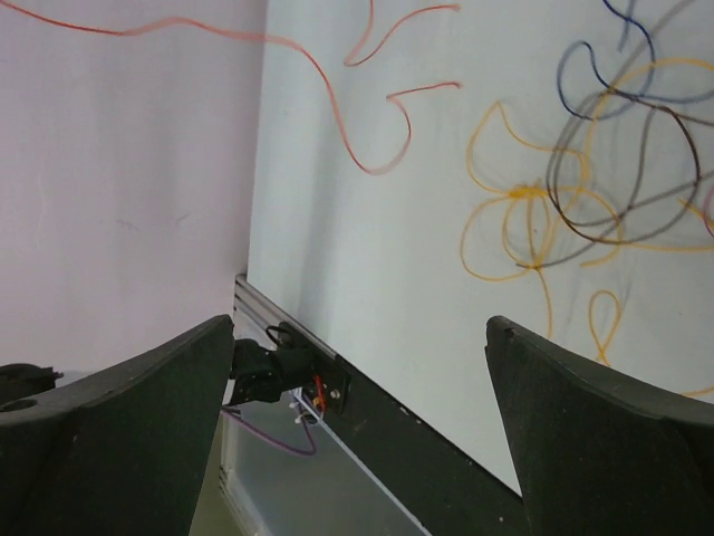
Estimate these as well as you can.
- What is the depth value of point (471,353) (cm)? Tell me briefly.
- Estimated at 45.1 cm.
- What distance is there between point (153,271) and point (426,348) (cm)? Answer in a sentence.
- I get 56.9 cm.
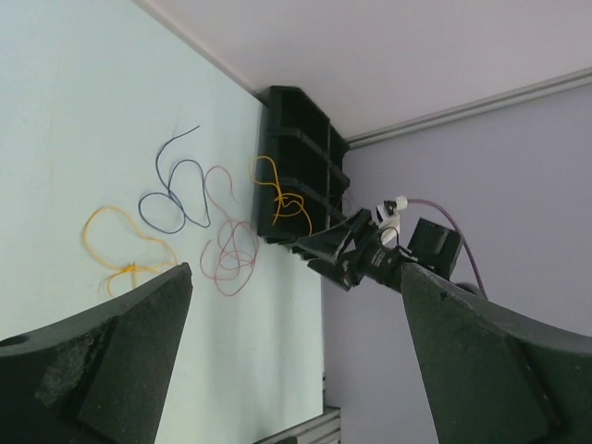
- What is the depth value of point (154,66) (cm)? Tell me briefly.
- Estimated at 58.4 cm.
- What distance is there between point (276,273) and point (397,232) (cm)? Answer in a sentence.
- I get 29.8 cm.
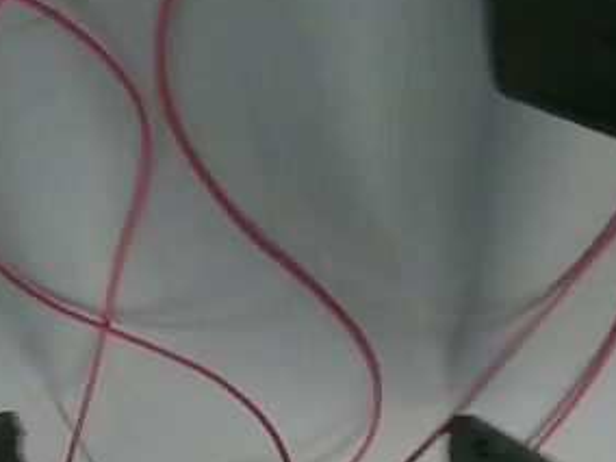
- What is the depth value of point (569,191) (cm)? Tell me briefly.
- Estimated at 13.6 cm.
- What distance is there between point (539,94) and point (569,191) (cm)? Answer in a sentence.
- I get 4.7 cm.
